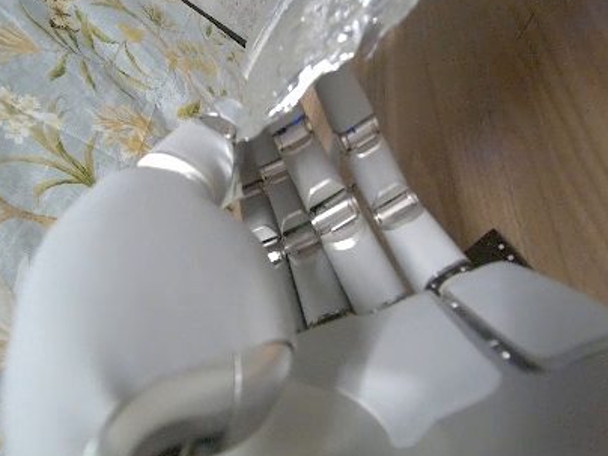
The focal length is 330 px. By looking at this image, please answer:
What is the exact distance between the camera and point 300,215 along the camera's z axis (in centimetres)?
11.0

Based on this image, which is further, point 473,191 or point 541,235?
point 473,191

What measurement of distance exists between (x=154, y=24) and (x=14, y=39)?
0.840ft

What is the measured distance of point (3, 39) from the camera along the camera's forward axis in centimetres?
44.1

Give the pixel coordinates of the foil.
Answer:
[328, 17]

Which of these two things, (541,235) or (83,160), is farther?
(83,160)

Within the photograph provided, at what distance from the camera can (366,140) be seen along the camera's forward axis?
0.106m

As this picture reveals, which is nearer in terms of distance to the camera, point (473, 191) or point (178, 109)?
point (473, 191)

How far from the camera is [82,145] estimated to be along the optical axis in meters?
0.448

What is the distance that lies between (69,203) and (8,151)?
82 mm

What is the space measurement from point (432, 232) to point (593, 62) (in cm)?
19.2

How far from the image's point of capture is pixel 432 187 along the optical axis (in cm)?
25.9

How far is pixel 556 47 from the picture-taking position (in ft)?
0.736

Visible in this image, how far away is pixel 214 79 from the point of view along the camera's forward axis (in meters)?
0.695

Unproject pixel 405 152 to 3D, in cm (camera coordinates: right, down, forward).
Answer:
(8.8, -6.0, 29.7)

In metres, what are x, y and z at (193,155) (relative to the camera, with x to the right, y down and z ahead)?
(-0.028, -0.017, 0.083)

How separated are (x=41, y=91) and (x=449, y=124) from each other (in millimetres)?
511

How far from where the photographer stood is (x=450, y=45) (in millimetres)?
305
